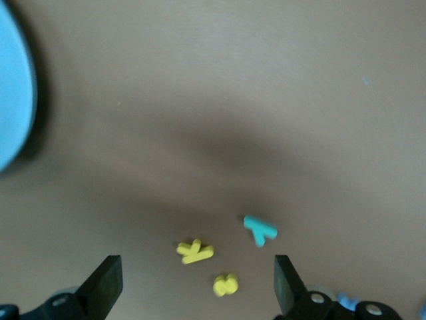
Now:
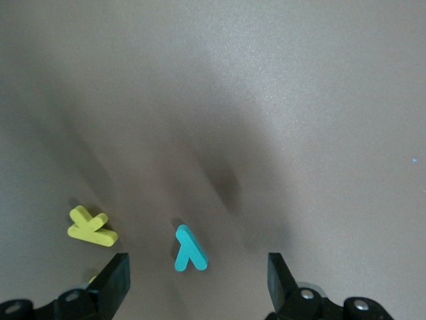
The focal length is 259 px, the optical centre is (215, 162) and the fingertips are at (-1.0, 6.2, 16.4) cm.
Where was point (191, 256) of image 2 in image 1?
[263, 232]
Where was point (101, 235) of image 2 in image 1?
[203, 252]
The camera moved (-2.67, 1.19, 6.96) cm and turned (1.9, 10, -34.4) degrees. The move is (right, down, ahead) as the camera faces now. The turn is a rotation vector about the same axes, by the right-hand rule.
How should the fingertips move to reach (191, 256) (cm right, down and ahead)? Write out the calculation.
In image 1: (263, 232)
Lens distortion: small
With the camera's turn undone = (263, 232) rotated by (-1.9, -10, 34.4) degrees = (170, 242)
Parallax in x = 170 − 191 = -21 px
Pixels from centre = 170 − 215 = -45 px
Depth = (focal length × move right − pixels from centre × move ahead) ÷ parallax = (259 × (-2.67) − (-45) × 6.96) ÷ (-21) = (-691.53 − (-313.2)) ÷ (-21) = -378.33 ÷ (-21) = 18.0 cm
Right of the camera = (x − centre x) × depth ÷ focal length = (191 − 215) × 18.0 ÷ 259 = -1.7 cm
Down from the camera = (y − centre y) × depth ÷ focal length = (256 − 162) × 18.0 ÷ 259 = 6.5 cm
From the fingertips = (right, down, depth) − fingertips = (-1.7, 6.5, 18.0) − (-1.0, 6.2, 16.4) = (-0.7, 0.3, 1.6) cm
Is that point where the fingertips would close? no
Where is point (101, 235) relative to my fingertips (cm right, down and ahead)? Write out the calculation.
In image 1: (203, 252)
Lens distortion: small
With the camera's turn undone = (203, 252) rotated by (-1.9, -10, 34.4) degrees = (105, 228)
Parallax in y = 228 − 235 = -7 px, too small to triangulate
Estimated depth ≈ 18.4 cm
Right of the camera = (x − centre x) × depth ÷ focal length = (101 − 215) × 18.4 ÷ 259 = -8.1 cm
Down from the camera = (y − centre y) × depth ÷ focal length = (235 − 162) × 18.4 ÷ 259 = 5.2 cm
From the fingertips = (right, down, depth) − fingertips = (-8.1, 5.2, 18.4) − (-1.0, 6.2, 16.4) = (-7.1, -1.0, 2.0) cm
Is that point where the fingertips would close? no
